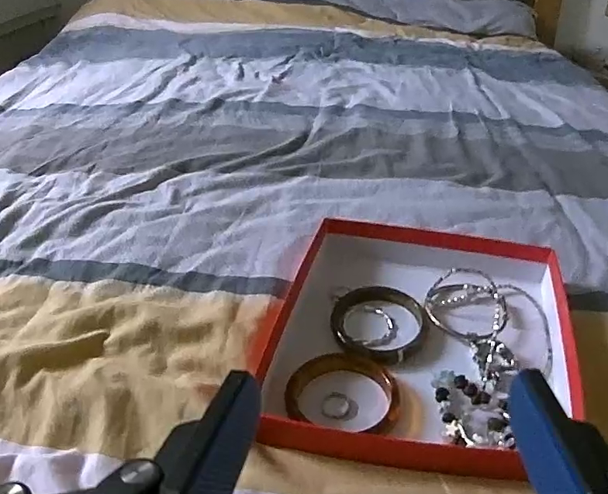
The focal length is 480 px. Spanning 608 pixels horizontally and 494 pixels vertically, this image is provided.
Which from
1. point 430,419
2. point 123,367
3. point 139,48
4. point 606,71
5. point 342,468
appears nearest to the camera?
point 342,468

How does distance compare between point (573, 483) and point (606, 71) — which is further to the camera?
point (606, 71)

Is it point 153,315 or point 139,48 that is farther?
point 139,48

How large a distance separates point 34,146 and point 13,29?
61.25 inches

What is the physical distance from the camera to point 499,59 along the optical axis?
112.2cm

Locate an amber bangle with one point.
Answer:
(343, 394)

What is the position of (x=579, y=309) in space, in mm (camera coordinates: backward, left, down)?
(-352, -231, 53)

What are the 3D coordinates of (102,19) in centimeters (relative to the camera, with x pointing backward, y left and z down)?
(-138.2, 71.1, -75.6)

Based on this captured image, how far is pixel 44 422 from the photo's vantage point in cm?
27.5

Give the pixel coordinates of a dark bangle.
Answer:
(378,326)

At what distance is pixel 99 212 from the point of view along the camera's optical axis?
1.616 feet

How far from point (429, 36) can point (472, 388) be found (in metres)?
1.28

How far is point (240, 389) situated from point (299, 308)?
0.26m

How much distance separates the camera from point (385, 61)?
1.02 m

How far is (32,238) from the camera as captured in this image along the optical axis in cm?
45.6

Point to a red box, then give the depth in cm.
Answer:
(282, 318), 33.1 cm

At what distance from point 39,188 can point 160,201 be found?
0.19 metres

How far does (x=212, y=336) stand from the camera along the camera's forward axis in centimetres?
34.3

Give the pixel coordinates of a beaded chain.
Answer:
(473, 395)

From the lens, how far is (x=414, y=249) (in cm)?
40.7

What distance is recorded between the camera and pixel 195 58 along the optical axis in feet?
3.46
